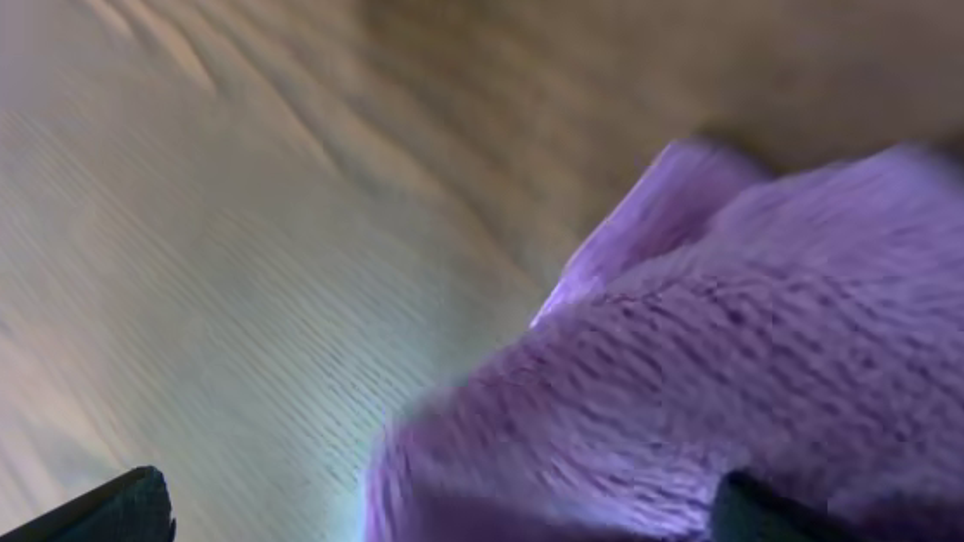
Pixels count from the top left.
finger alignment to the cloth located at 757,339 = Right: 5.5 centimetres, then up: 2.6 centimetres
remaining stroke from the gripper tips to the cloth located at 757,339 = 1.4 centimetres
